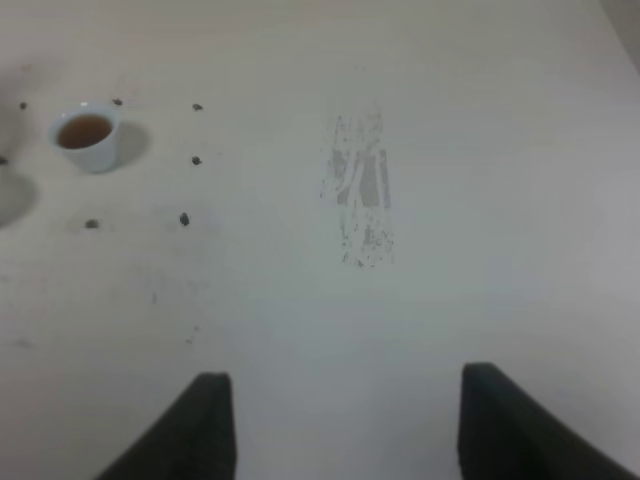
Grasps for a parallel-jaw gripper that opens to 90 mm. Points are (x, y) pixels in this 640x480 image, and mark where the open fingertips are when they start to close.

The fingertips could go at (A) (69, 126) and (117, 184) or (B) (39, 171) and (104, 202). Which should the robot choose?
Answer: A

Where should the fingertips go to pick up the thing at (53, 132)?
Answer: [[46, 168], [140, 136]]

